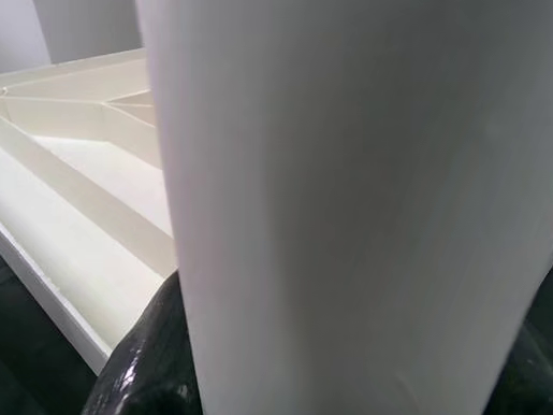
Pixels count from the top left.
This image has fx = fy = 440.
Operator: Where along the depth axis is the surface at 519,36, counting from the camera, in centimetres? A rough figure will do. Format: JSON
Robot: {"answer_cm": 5}
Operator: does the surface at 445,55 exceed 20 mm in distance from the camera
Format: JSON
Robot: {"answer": true}
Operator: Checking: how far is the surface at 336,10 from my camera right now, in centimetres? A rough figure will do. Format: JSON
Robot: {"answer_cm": 4}
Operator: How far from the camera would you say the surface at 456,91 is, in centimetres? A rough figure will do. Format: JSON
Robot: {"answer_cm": 5}
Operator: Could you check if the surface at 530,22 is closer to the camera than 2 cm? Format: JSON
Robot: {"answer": false}
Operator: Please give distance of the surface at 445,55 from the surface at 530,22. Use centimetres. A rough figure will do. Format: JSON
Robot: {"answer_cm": 1}
